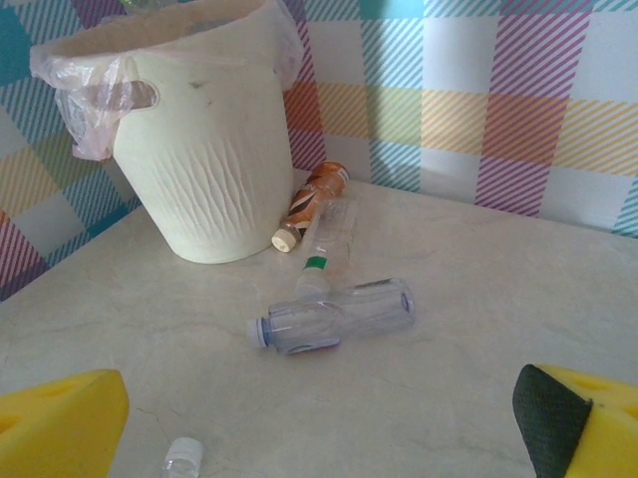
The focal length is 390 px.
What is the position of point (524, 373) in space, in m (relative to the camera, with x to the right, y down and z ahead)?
(0.048, 0.031, 0.089)

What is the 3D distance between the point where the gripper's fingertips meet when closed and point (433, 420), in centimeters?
31.6

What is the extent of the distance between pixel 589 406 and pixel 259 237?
513mm

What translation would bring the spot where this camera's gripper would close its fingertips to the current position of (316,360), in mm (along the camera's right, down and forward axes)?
(1, 96, 333)

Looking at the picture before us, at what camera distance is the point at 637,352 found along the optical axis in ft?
1.240

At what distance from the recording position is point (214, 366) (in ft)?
1.443

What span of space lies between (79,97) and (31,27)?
315 mm

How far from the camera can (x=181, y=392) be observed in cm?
42.2

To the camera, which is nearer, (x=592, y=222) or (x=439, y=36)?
(x=439, y=36)

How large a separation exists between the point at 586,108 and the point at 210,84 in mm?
420

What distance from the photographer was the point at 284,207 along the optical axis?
1.893ft

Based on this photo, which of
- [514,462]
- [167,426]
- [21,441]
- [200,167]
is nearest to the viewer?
[21,441]

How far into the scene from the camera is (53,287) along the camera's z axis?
593 mm

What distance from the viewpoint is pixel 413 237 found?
553 millimetres

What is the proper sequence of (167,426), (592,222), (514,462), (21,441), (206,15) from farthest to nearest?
(206,15) > (592,222) > (167,426) > (514,462) > (21,441)

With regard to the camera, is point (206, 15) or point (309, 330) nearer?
point (309, 330)

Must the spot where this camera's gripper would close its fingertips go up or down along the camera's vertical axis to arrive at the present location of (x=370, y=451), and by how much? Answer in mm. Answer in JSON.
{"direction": "down", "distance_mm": 154}

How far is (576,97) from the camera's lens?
0.441 metres

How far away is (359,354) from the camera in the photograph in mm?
425

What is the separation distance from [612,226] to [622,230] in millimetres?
12

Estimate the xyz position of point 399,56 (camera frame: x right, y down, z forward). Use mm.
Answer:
(114, -247, 522)

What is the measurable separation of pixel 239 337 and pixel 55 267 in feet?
1.237

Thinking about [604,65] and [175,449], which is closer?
[175,449]

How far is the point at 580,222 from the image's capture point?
52.3 centimetres

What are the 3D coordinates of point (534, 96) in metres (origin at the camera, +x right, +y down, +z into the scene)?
(0.263, -0.172, 0.463)

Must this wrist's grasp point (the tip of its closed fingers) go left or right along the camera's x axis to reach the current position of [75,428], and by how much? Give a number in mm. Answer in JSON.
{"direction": "left", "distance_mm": 48}

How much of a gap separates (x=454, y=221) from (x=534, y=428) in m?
0.509
